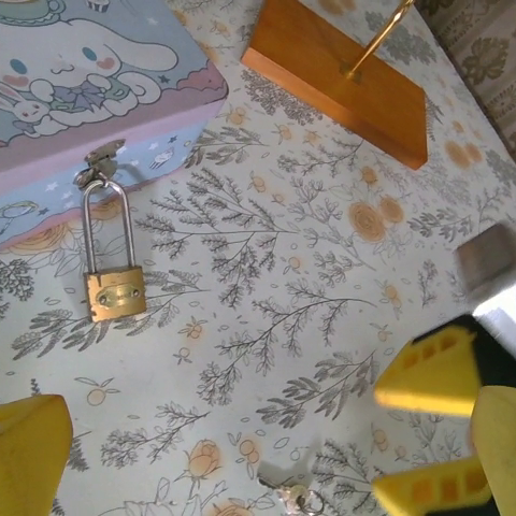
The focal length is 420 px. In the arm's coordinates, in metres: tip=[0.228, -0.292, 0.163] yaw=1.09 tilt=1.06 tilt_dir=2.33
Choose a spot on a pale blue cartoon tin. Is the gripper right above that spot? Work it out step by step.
Pale blue cartoon tin: pixel (44, 97)
Going straight down, the gripper lands at: (122, 459)
Offset right in the picture ≈ -0.073 m
Offset up in the picture ≈ 0.135 m
Picture right, in the arm's axes = (cos(yaw), sin(yaw)) = (cos(1.09), sin(1.09)) = (0.462, 0.887)
Picture up, in the arm's axes = (-sin(yaw), cos(yaw)) = (-0.887, 0.462)
Move = offset right * picture right + offset up * picture up = -0.073 * (0.462, 0.887) + 0.135 * (-0.887, 0.462) = (-0.153, -0.002) m
New position = tip + move = (0.228, -0.292) + (-0.153, -0.002) = (0.075, -0.294) m
Distance to move = sqrt((-0.153)^2 + (-0.002)^2) = 0.153 m
Lined up (within 0.02 m)? 0.153 >= 0.02, so no
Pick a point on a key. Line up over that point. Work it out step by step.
Key: pixel (297, 498)
Going straight down, the gripper lands at: (122, 459)
Offset right in the picture ≈ 0.100 m
Offset up in the picture ≈ -0.017 m
Picture right, in the arm's axes = (cos(yaw), sin(yaw)) = (cos(1.09), sin(1.09)) = (0.462, 0.887)
Picture up, in the arm's axes = (-sin(yaw), cos(yaw)) = (-0.887, 0.462)
Move = offset right * picture right + offset up * picture up = 0.100 * (0.462, 0.887) + (-0.017) * (-0.887, 0.462) = (0.061, 0.081) m
New position = tip + move = (0.228, -0.292) + (0.061, 0.081) = (0.289, -0.211) m
Distance to move = sqrt(0.061^2 + 0.081^2) = 0.101 m
Already lined up (within 0.02 m)? 0.101 >= 0.02, so no
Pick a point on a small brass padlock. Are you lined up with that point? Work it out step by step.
Small brass padlock: pixel (115, 292)
Going straight down, the gripper lands at: (122, 459)
Offset right in the picture ≈ -0.020 m
Offset up in the picture ≈ 0.077 m
Picture right, in the arm's axes = (cos(yaw), sin(yaw)) = (cos(1.09), sin(1.09)) = (0.462, 0.887)
Picture up, in the arm's axes = (-sin(yaw), cos(yaw)) = (-0.887, 0.462)
Move = offset right * picture right + offset up * picture up = -0.020 * (0.462, 0.887) + 0.077 * (-0.887, 0.462) = (-0.078, 0.018) m
New position = tip + move = (0.228, -0.292) + (-0.078, 0.018) = (0.150, -0.274) m
Distance to move = sqrt((-0.078)^2 + 0.018^2) = 0.080 m
Lined up (within 0.02 m)? 0.080 >= 0.02, so no
